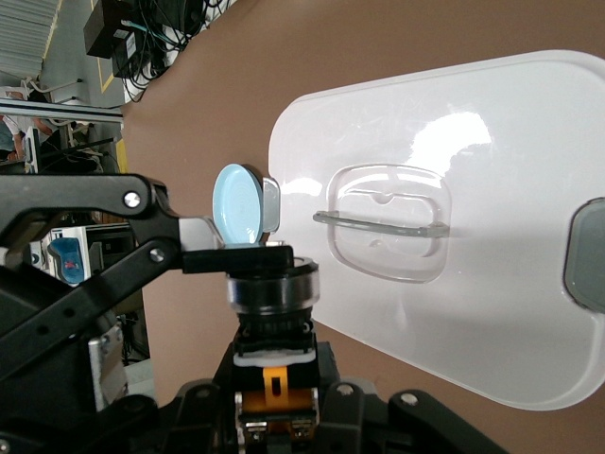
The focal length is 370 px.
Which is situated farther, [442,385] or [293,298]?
[442,385]

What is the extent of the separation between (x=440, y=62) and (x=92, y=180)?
408mm

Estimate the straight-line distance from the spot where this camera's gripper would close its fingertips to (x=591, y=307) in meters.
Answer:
0.180

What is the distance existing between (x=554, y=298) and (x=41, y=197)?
269mm

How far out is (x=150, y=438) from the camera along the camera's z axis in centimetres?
10.4

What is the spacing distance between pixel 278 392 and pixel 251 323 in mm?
25

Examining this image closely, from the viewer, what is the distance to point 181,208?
97.3 cm

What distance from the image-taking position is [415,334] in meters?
0.305

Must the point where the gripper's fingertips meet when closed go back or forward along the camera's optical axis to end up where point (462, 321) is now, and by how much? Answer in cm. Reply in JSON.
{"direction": "forward", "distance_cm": 10.7}

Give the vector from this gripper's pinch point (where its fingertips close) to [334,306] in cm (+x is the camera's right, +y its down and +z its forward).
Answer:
(4.1, 2.0, 20.9)

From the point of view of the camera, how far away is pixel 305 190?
380 mm

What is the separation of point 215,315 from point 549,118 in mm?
812

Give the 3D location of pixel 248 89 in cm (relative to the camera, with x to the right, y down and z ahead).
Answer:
(-10.8, -26.6, 69.7)

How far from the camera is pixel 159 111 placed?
1.025 metres

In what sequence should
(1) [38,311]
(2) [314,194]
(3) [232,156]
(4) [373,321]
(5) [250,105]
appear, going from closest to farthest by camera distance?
(1) [38,311], (4) [373,321], (2) [314,194], (5) [250,105], (3) [232,156]

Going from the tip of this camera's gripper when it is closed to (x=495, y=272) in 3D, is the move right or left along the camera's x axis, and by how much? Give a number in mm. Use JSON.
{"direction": "right", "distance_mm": 141}

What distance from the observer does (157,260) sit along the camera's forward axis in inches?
5.23

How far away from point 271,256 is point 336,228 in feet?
0.755

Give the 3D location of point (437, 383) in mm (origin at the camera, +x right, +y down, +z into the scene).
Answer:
(164, 192, 451)

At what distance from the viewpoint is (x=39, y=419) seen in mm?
118

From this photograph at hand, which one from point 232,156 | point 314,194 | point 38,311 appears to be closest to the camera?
point 38,311

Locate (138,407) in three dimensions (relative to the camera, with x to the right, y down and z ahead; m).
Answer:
(-0.049, 0.053, 0.107)

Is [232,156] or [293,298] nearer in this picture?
[293,298]

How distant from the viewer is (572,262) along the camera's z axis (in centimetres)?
21.1

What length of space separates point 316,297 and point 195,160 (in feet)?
2.705

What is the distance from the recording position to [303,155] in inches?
14.78

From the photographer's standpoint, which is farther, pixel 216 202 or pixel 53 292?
pixel 216 202
